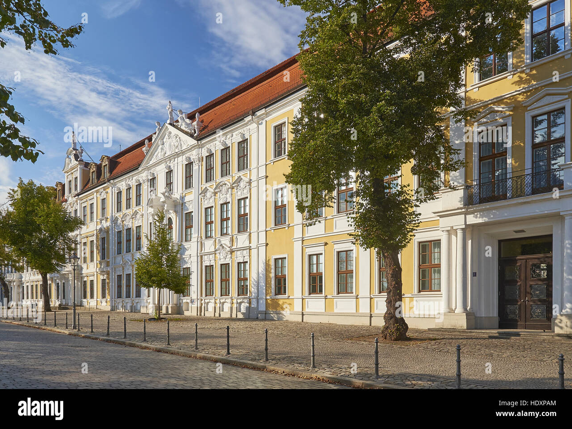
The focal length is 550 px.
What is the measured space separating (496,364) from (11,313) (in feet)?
155

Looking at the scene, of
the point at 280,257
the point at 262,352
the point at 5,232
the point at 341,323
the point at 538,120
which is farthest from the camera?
the point at 5,232

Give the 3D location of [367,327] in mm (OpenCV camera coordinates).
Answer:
(3440, 4772, 23306)

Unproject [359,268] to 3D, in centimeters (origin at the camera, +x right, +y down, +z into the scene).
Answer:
(338, 250, 2560)

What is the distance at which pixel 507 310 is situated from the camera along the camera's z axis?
66.0 feet

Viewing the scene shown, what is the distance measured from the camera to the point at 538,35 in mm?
18904

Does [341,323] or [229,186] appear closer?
[341,323]

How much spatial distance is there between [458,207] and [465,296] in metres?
3.22

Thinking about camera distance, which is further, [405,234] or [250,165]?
[250,165]

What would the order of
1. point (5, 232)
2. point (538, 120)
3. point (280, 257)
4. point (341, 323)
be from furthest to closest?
point (5, 232) → point (280, 257) → point (341, 323) → point (538, 120)

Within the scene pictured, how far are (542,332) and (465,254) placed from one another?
394cm

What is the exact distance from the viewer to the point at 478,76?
68.0 feet

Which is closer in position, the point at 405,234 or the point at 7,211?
the point at 405,234

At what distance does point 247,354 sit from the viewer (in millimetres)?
15588

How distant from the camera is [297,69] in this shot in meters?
30.8

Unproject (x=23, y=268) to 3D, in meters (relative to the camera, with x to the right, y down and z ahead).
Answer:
(-24.97, 5.13, 52.61)

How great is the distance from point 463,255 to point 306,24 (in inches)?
390

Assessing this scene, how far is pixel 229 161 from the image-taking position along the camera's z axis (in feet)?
116

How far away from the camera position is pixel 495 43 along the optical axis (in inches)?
636

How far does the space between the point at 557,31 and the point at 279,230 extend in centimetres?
1716

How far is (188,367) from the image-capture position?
13.3 meters

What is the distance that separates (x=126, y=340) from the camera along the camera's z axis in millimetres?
20559

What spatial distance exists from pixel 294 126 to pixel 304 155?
8.82 feet
